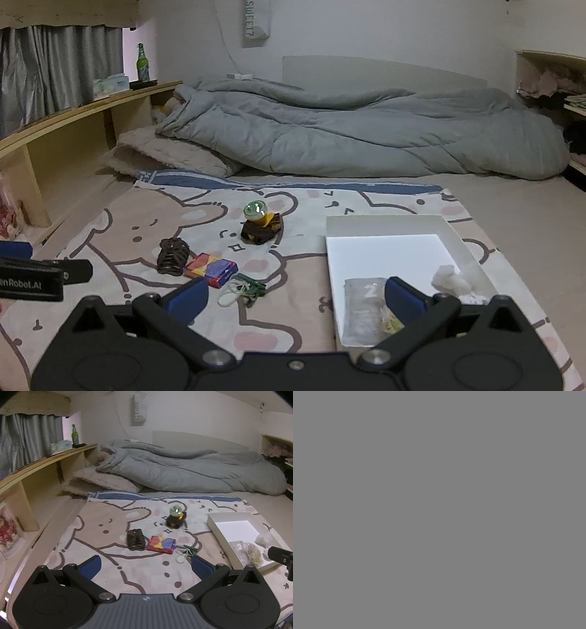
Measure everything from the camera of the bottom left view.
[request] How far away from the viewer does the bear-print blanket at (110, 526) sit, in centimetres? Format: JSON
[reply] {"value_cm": 56.1}
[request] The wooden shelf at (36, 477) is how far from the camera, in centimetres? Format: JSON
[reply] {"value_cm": 67.0}
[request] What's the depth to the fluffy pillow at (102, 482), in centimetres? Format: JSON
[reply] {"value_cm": 73.6}
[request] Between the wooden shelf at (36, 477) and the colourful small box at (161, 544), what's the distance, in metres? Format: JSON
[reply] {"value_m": 0.918}
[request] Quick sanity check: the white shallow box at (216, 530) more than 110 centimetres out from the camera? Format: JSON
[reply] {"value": false}
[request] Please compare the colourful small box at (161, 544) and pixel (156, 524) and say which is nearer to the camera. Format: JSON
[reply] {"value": "colourful small box at (161, 544)"}
